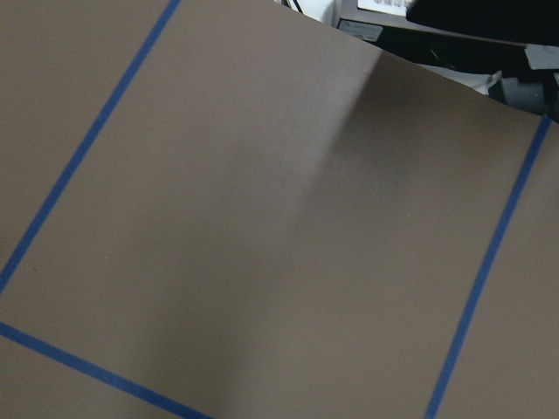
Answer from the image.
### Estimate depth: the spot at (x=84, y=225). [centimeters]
~37.2 centimeters

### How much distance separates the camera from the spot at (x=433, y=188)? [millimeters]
~404 millimeters

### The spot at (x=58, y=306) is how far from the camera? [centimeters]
~35.9 centimeters

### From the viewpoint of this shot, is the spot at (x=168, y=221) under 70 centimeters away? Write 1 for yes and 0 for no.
1

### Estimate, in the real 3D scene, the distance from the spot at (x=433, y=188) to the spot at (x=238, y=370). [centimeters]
~25.7 centimeters

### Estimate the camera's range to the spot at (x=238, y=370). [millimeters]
~361 millimeters

